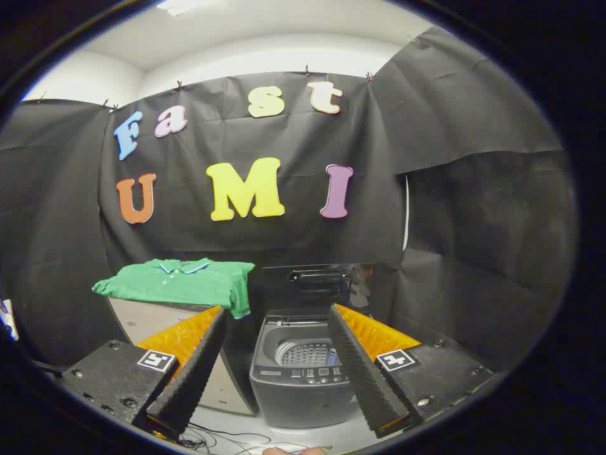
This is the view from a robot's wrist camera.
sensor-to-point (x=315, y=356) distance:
508 millimeters.
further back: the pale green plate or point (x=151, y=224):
Not in frame.
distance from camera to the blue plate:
No blue plate in view.
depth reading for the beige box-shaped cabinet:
349 millimeters.
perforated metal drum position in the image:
(x=309, y=353)
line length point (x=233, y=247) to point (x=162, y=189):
530 millimeters.
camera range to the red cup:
Not in view.
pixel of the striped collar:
(x=196, y=268)
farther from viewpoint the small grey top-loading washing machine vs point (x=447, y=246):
Point (x=447, y=246).
